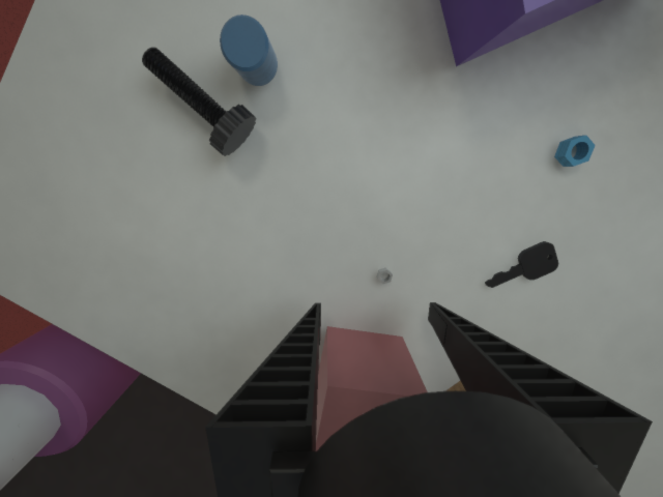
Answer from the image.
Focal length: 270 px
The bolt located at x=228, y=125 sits 14.1 centimeters from the camera.
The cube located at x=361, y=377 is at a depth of 16.2 centimeters.
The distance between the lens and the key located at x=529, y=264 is 19.4 centimeters.
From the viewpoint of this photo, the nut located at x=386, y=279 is 19.6 centimeters away.
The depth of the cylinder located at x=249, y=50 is 13.2 centimeters.
